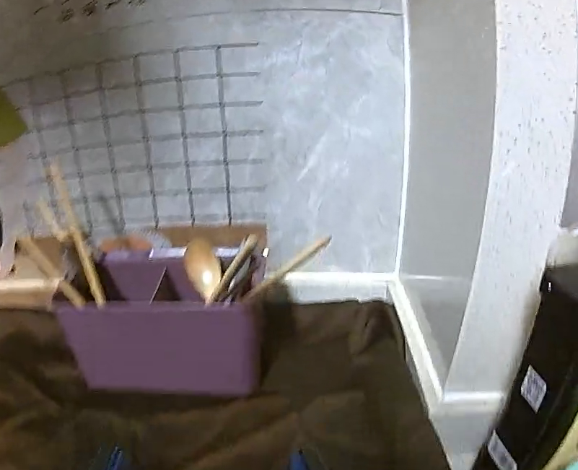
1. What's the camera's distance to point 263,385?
approx. 39.6 centimeters
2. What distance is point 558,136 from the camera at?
approx. 24.6 centimeters
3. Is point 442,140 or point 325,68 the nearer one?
point 442,140
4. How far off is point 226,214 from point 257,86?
approx. 14.2 centimeters
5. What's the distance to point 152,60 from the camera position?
approx. 41.0 centimeters
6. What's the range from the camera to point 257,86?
approx. 42.6 centimeters
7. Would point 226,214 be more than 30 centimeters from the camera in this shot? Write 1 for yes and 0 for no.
1
